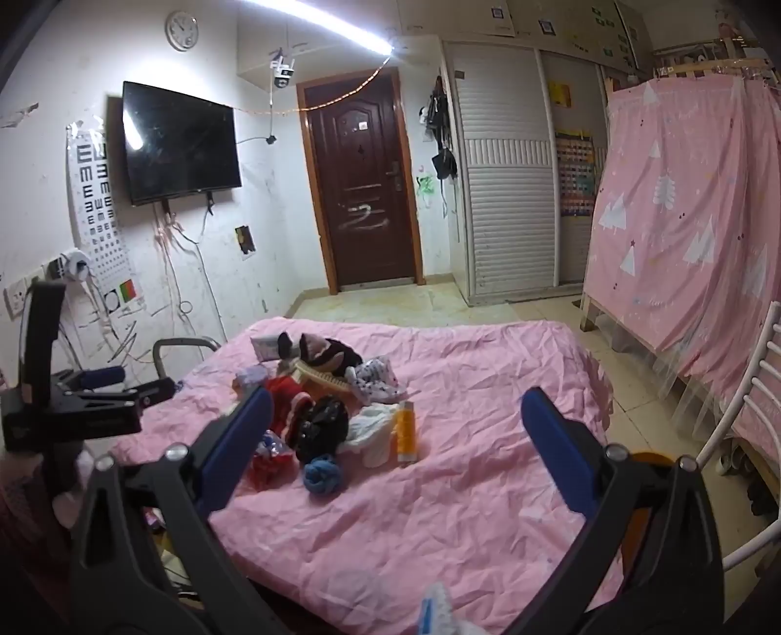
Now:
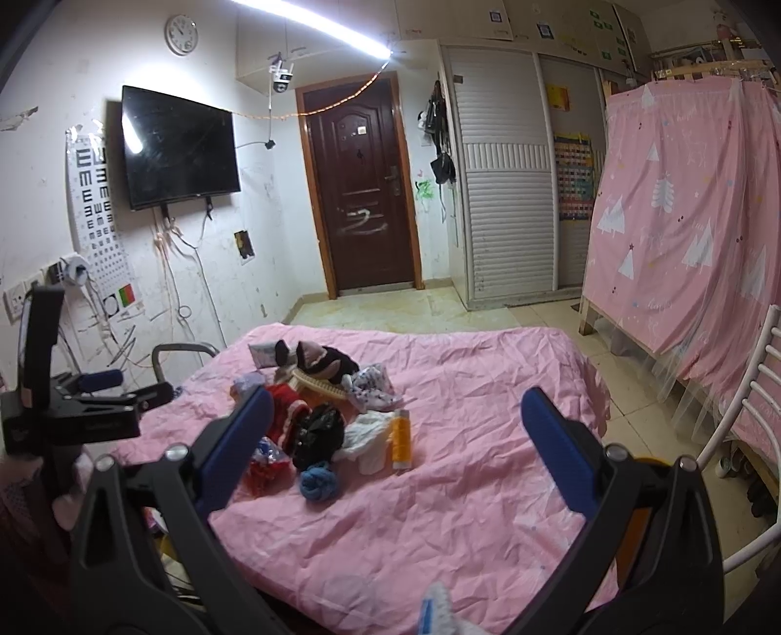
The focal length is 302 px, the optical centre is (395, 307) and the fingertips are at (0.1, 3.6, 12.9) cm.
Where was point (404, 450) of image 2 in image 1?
[408, 442]
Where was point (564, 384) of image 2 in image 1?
[568, 377]
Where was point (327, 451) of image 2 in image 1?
[331, 444]
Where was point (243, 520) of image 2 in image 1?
[245, 514]
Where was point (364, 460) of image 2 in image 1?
[369, 453]
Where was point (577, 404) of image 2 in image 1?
[581, 396]
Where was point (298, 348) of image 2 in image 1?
[302, 340]
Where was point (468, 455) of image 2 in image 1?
[473, 448]
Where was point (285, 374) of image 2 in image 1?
[288, 367]
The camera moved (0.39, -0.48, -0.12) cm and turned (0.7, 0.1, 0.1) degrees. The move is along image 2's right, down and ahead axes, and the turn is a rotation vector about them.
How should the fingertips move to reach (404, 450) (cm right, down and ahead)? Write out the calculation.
In image 1: (408, 442)
Lens distortion: small
Without the rotation = (408, 442) rotated by (-0.7, -0.1, -0.1) degrees = (408, 446)
Disparity in x = 408 - 404 = 4 px, too small to triangulate
Depth ≈ 25.1 cm
Right of the camera ≈ 0.7 cm
Down from the camera ≈ 12.9 cm
Offset = (right, down, depth) - fingertips = (0.7, 12.9, 25.1) - (0.1, 3.6, 12.9) = (0.6, 9.3, 12.2) cm
Between the fingers? no
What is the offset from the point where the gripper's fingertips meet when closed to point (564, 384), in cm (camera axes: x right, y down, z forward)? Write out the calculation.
In image 1: (568, 377)
Lens distortion: too large to triangulate
Depth ≈ 30.0 cm
Right of the camera ≈ 19.4 cm
Down from the camera ≈ 8.8 cm
Offset = (right, down, depth) - fingertips = (19.4, 8.8, 30.0) - (0.1, 3.6, 12.9) = (19.3, 5.2, 17.1) cm
Between the fingers? no
